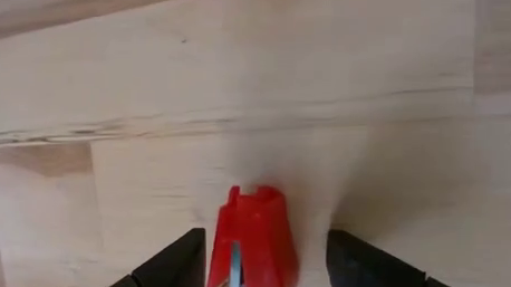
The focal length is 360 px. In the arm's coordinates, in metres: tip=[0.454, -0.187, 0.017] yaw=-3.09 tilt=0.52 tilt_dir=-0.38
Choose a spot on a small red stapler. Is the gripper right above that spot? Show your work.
Small red stapler: pixel (253, 265)
Going straight down, the gripper lands at: (278, 248)
Error right in the image: about -0.002 m
Error up in the image: about -0.002 m
Image right, in the arm's axes = (cos(yaw), sin(yaw)) = (cos(-3.09), sin(-3.09)) = (-0.999, -0.052)
Image up, in the arm's axes = (-sin(yaw), cos(yaw)) = (0.052, -0.999)
Move = error right * image right + error up * image up = -0.002 * (-0.999, -0.052) + (-0.002) * (0.052, -0.999) = (0.002, 0.002) m
Target = tip + move = (0.454, -0.187) + (0.002, 0.002) = (0.456, -0.185) m
Distance to move = sqrt(0.002^2 + 0.002^2) = 0.003 m
Lined up (within 0.02 m)? 0.003 < 0.02, so yes
